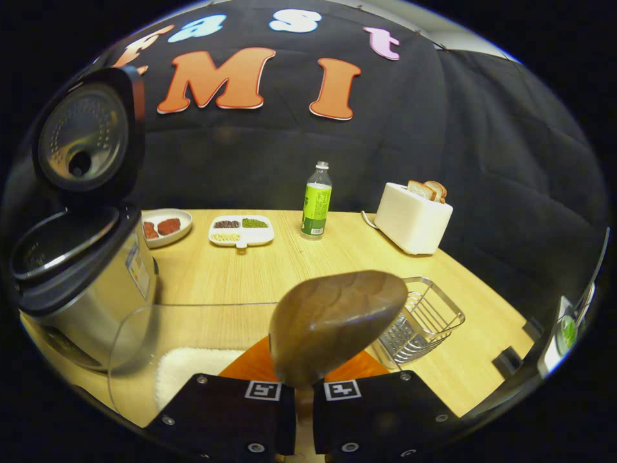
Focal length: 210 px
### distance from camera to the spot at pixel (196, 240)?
The spot at pixel (196, 240) sits about 0.440 meters away.

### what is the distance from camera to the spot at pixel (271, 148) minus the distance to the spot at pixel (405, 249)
by 0.125 meters

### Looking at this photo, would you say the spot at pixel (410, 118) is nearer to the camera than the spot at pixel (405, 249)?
No

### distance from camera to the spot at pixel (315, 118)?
0.582 meters or so.

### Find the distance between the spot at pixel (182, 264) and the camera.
It's about 0.348 meters away.

